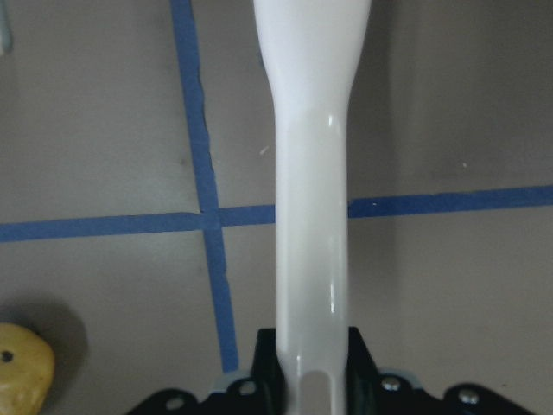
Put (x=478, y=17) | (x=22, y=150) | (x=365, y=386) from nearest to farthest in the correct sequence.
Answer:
(x=365, y=386) → (x=478, y=17) → (x=22, y=150)

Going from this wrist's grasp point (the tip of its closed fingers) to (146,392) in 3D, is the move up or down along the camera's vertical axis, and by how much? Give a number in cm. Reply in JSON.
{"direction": "down", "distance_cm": 5.0}

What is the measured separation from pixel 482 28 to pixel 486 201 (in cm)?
7.9

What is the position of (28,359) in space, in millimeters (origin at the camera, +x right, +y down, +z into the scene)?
(-127, 77, 198)

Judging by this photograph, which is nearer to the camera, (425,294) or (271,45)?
(271,45)

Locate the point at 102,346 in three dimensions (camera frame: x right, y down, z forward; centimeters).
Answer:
(-10.2, 8.1, 22.7)

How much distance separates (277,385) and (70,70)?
163 millimetres

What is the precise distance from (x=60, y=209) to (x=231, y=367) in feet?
0.41

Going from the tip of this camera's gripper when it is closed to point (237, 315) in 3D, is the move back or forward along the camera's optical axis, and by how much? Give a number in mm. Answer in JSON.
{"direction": "forward", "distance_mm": 58}

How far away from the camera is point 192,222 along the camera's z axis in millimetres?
203

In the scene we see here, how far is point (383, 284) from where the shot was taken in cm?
20.8

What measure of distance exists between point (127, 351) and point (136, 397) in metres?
0.03

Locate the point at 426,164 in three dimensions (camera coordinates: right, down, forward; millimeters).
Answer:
(69, -19, 189)

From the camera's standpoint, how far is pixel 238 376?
119mm

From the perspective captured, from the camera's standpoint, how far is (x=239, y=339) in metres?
0.22

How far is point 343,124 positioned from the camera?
0.437ft

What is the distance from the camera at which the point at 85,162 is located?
0.642 feet

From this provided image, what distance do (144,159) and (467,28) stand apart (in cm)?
15.8

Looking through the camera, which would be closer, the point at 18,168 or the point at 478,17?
the point at 478,17

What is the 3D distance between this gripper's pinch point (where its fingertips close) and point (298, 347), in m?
0.03

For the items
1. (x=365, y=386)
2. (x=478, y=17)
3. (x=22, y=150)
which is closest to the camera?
(x=365, y=386)

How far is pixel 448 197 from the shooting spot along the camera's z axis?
194mm

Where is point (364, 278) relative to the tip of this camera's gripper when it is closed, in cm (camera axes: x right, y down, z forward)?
(3.2, -2.1, 4.8)

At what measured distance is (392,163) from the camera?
190mm

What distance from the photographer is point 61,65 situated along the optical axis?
0.18 meters

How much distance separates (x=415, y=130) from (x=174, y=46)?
11.6 centimetres

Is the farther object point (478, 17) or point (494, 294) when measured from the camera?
point (494, 294)
